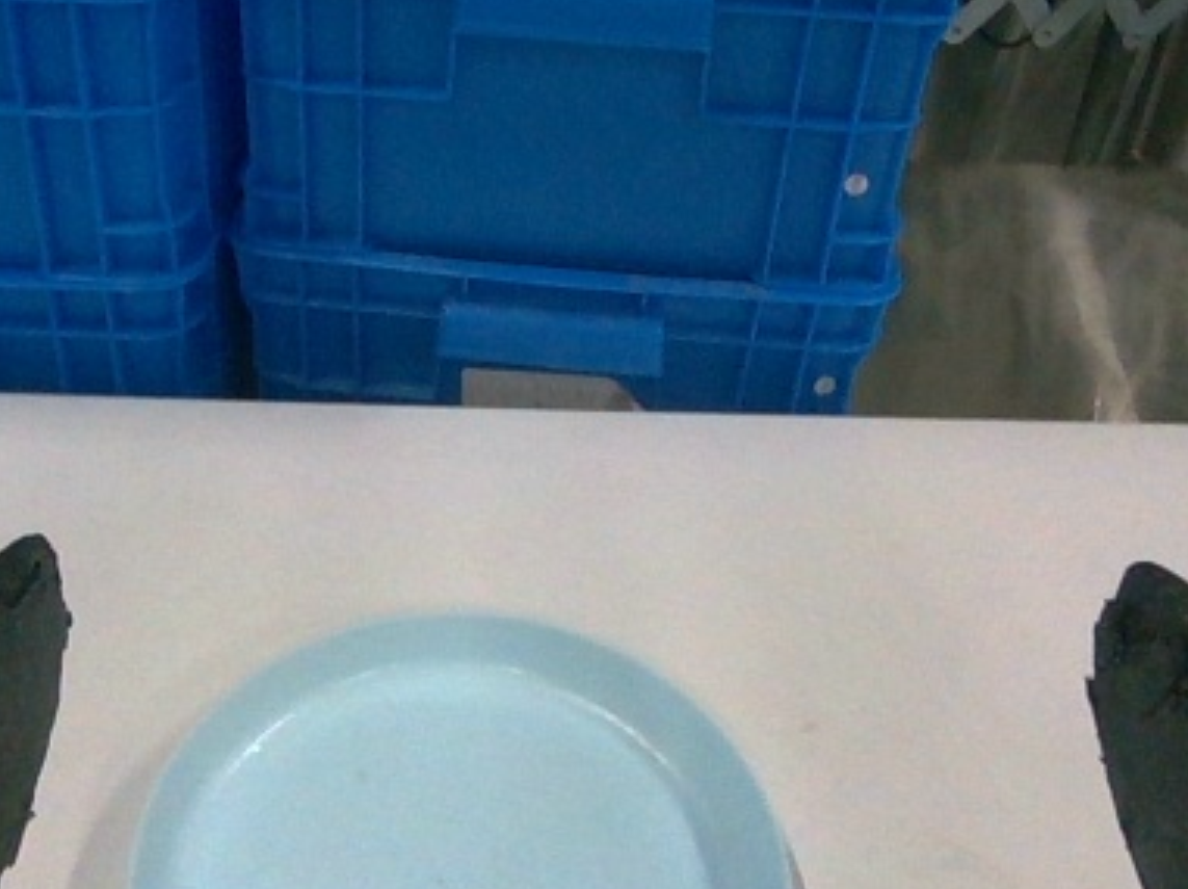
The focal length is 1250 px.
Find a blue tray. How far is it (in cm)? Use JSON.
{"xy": [463, 843], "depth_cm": 37.2}
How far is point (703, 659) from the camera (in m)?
0.443
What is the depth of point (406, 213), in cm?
57.4
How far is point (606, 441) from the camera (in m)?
0.555
